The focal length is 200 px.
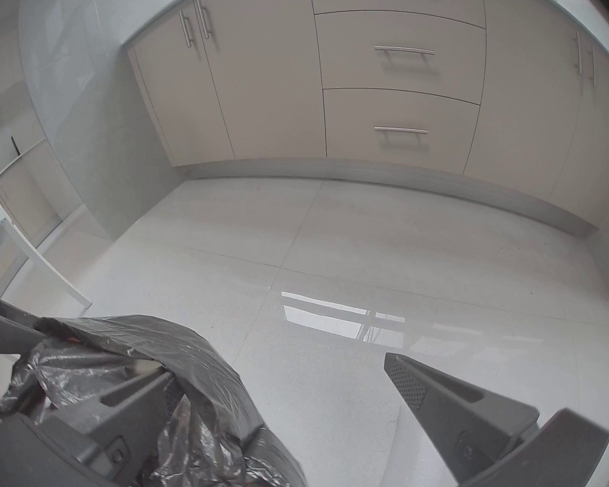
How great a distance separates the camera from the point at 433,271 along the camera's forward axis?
41.3 centimetres

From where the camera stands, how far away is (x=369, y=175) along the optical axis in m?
0.689

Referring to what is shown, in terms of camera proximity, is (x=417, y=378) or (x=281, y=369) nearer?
(x=417, y=378)

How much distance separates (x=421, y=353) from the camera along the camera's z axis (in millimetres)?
288

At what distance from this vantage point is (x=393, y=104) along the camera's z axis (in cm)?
47.0

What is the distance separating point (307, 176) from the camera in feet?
2.550

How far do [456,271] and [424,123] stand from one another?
41.0 centimetres

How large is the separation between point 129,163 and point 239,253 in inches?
27.94

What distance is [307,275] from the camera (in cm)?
43.8

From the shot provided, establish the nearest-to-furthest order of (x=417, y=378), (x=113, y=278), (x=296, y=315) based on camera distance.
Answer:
(x=417, y=378)
(x=296, y=315)
(x=113, y=278)

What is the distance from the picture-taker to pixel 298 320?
36.0 cm

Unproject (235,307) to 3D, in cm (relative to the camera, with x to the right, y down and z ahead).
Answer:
(-14.7, 13.5, 38.9)

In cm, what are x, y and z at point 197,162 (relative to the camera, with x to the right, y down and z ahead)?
(-48.8, -38.6, 81.4)

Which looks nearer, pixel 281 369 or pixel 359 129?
pixel 281 369

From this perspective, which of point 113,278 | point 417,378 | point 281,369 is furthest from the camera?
point 113,278

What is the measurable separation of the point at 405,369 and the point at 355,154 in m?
0.653

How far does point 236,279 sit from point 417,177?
65.9cm

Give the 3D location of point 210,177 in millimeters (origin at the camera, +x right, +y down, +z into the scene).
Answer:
(-472, -344, 922)

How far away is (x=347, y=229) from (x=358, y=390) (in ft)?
1.275

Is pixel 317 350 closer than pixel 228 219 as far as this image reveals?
Yes

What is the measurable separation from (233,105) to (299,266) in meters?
0.607

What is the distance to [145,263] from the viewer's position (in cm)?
51.5

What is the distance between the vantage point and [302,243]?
0.515m
